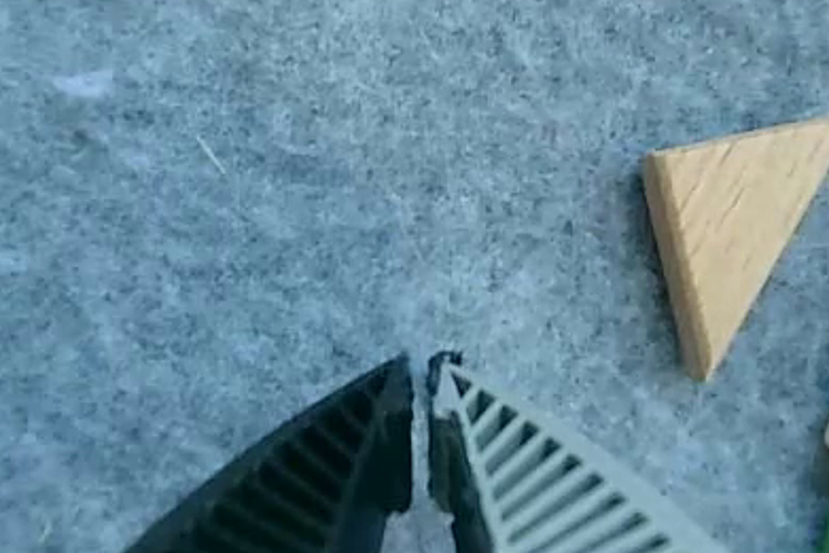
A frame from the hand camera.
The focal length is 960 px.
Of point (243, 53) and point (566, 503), point (243, 53) is lower.
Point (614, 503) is 0.043 m above the table.
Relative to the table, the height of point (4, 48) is 0.000 m.
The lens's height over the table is 0.137 m.
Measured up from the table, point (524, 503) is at 0.041 m.
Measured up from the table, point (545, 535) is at 0.046 m.
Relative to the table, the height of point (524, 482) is 0.039 m.
